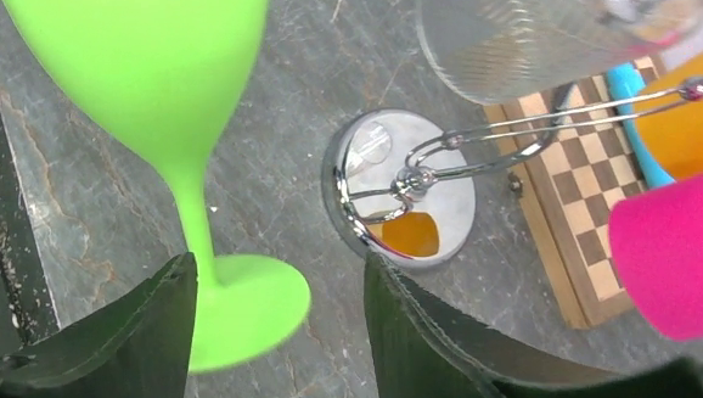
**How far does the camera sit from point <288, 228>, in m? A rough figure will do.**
0.41

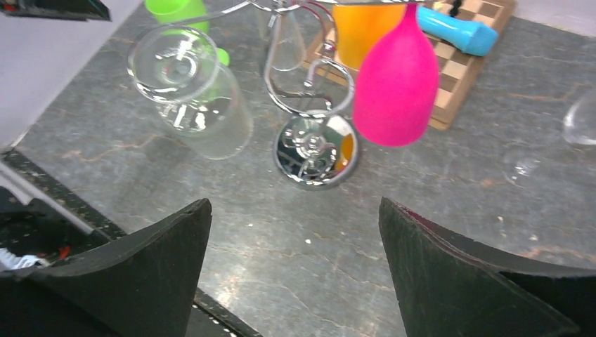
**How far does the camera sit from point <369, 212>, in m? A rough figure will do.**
0.48

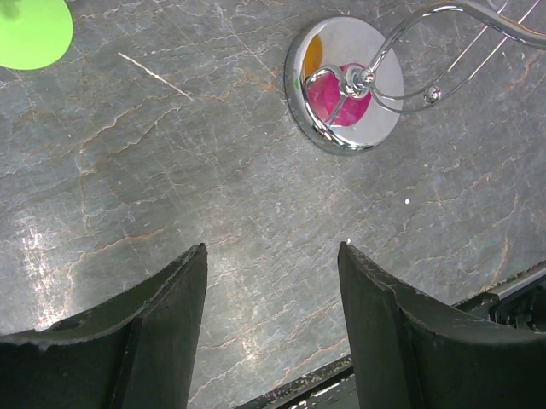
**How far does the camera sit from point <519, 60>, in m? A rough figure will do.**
0.55

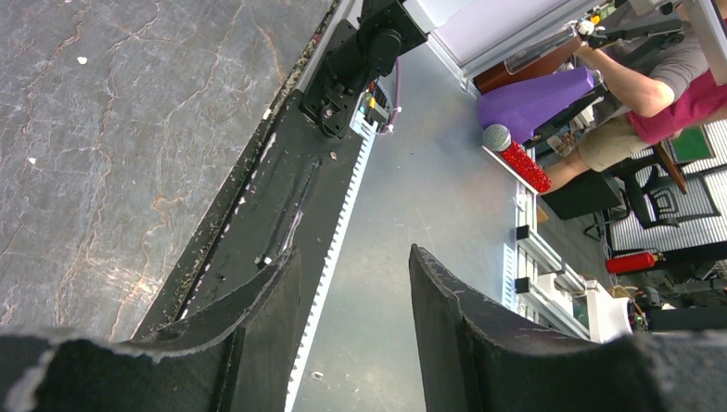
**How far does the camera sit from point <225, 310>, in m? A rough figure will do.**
0.09

